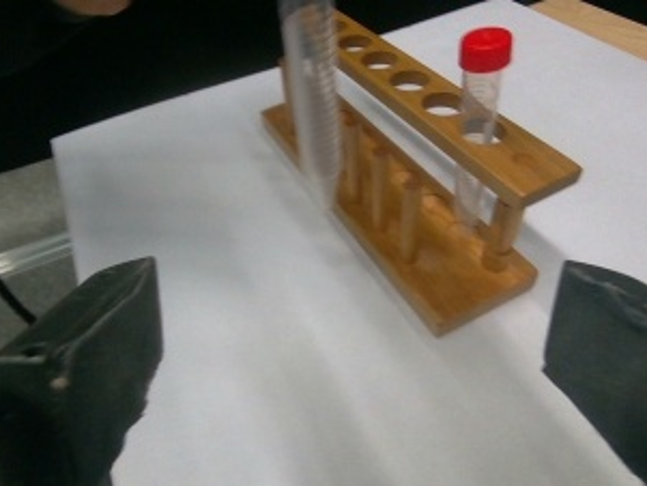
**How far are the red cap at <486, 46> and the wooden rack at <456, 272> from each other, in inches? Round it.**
Around 5 in.

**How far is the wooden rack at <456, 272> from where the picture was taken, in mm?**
Around 260 mm.

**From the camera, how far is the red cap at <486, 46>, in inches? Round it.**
About 7 in from the camera.

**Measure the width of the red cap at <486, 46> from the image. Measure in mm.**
About 19 mm.

